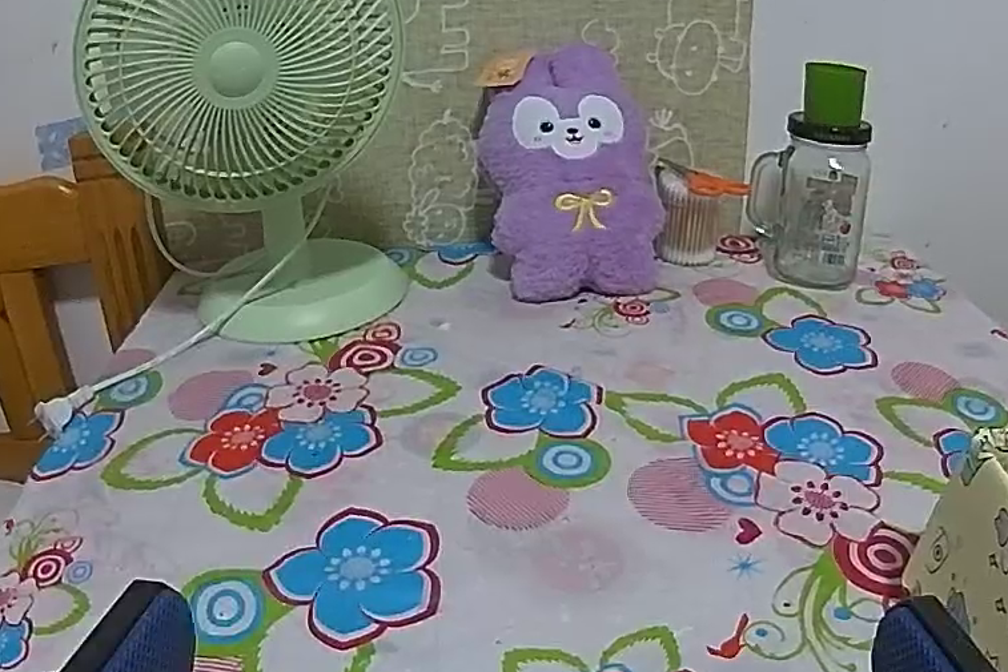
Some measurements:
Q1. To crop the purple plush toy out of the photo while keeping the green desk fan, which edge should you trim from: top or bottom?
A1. bottom

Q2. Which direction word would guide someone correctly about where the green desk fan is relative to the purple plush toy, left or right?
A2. left

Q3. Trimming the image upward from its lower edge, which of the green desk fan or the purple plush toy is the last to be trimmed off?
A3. the green desk fan

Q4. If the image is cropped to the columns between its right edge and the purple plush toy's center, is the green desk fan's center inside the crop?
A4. no

